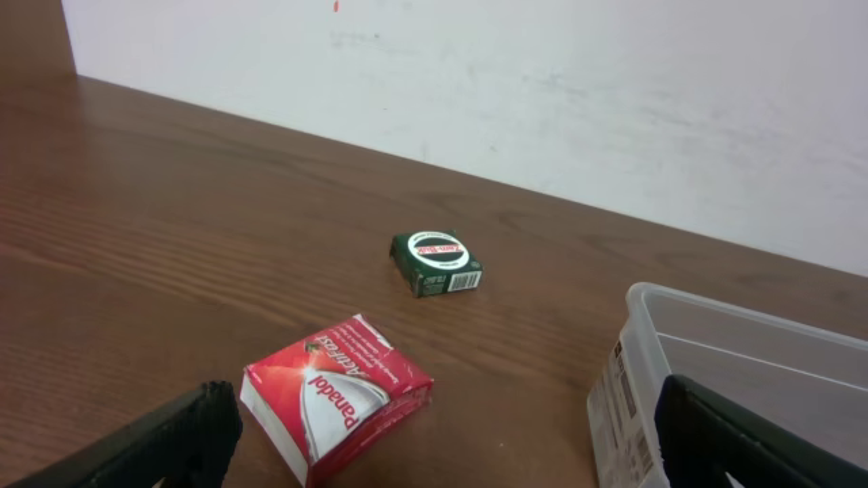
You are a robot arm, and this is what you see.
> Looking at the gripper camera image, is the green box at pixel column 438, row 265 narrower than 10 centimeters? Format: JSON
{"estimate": true}
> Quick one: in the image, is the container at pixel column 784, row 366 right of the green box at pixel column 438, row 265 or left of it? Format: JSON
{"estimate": "right"}
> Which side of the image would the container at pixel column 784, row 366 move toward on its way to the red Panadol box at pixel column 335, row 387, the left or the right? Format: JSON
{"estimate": "left"}
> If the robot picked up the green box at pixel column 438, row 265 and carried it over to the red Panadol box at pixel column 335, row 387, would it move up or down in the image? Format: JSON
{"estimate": "down"}
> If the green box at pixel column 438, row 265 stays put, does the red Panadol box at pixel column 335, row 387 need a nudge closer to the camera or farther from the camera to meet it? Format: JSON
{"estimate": "farther"}
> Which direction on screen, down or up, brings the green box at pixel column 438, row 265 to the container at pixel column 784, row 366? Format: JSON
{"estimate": "down"}
